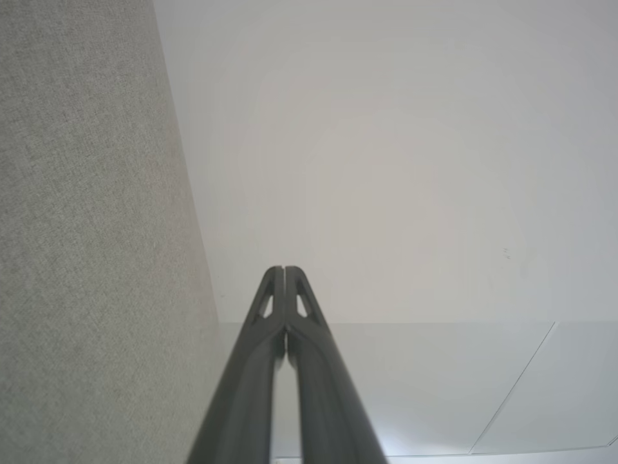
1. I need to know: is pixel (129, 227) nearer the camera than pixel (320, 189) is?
Yes
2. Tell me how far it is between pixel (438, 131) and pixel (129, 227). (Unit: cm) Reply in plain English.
~48.4 cm
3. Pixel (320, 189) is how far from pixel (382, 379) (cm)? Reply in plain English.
Approximately 61.2 cm.
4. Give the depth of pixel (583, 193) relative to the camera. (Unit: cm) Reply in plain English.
It's 57.8 cm away.
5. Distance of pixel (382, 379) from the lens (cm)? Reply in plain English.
It's 90.9 cm away.
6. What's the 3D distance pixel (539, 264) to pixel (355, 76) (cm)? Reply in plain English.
~53.2 cm
